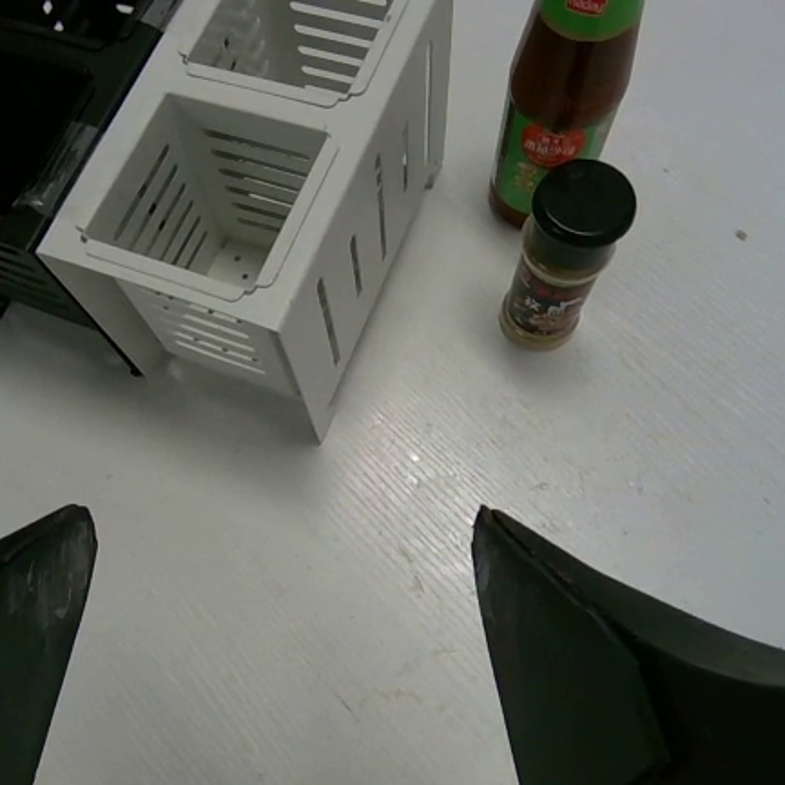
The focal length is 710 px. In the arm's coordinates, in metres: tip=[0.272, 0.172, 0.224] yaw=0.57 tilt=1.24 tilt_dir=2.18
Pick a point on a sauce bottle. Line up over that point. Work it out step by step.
Sauce bottle: at (575, 53)
Spot straight below the gripper: (344, 628)
Offset right in the image ~ 0.104 m
Offset up in the image ~ 0.217 m
Image right, in the arm's axes = (cos(yaw), sin(yaw)) = (cos(0.57), sin(0.57)) = (0.842, 0.540)
Image up, in the arm's axes = (-sin(yaw), cos(yaw)) = (-0.540, 0.842)
Move = offset right * image right + offset up * image up = 0.104 * (0.842, 0.540) + 0.217 * (-0.540, 0.842) = (-0.030, 0.239) m
Target = tip + move = (0.272, 0.172) + (-0.030, 0.239) = (0.242, 0.411) m
Length of the move = sqrt((-0.030)**2 + 0.239**2) = 0.241 m
Lined up to begin with (within 0.02 m)? 0.241 >= 0.02, so no
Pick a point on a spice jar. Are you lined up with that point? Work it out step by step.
Spice jar: at (584, 203)
Spot straight below the gripper: (344, 628)
Offset right in the image ~ 0.104 m
Offset up in the image ~ 0.154 m
Image right, in the arm's axes = (cos(yaw), sin(yaw)) = (cos(0.57), sin(0.57)) = (0.842, 0.540)
Image up, in the arm's axes = (-sin(yaw), cos(yaw)) = (-0.540, 0.842)
Move = offset right * image right + offset up * image up = 0.104 * (0.842, 0.540) + 0.154 * (-0.540, 0.842) = (0.004, 0.186) m
Target = tip + move = (0.272, 0.172) + (0.004, 0.186) = (0.276, 0.358) m
Length of the move = sqrt(0.004**2 + 0.186**2) = 0.186 m
Lined up (within 0.02 m)? 0.186 >= 0.02, so no
